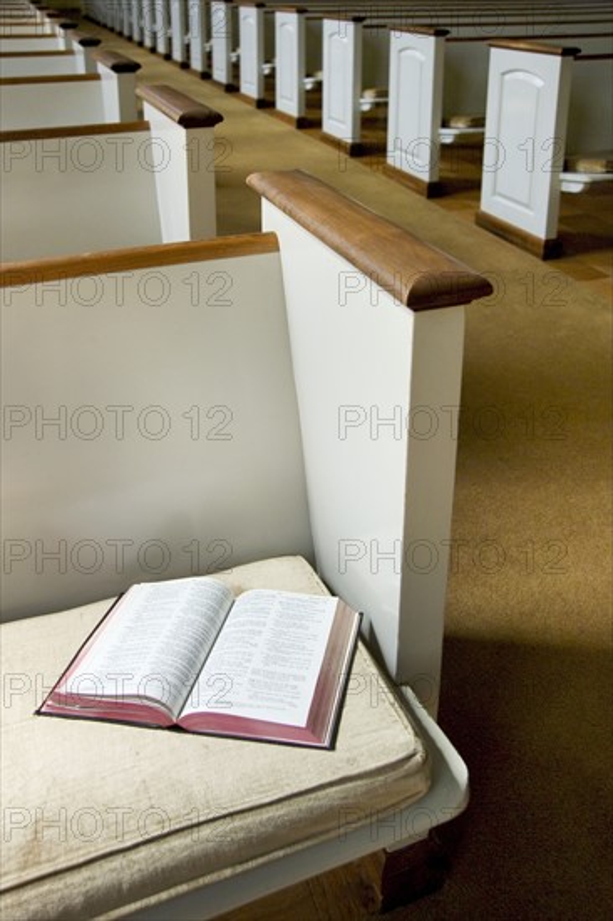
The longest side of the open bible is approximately 0.3 m.
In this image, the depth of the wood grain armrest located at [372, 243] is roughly 1.6 m.
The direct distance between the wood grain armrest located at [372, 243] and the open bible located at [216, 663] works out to 0.5 m.
